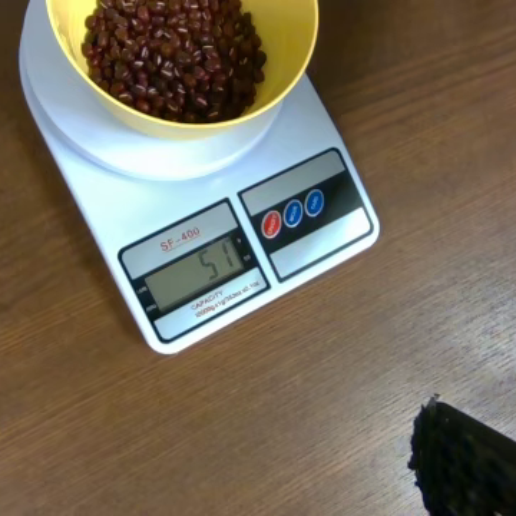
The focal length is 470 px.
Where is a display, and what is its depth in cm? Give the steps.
Pixel: (181, 280)
Edge pixels: (152, 296), (236, 252)
Span in the image = √((236 − 152)² + (296 − 252)²) = 95 px
Actual span ≈ 5.1 cm
Distance from the camera = focal length × actual span / span in the image = 470 × 5.1 / 95 = 25.2 cm
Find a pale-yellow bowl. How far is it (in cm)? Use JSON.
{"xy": [283, 40], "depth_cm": 23.4}
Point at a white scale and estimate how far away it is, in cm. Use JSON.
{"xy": [228, 214], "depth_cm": 25.6}
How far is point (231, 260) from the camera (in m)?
0.256
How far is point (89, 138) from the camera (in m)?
0.235
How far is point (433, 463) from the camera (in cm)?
9.3
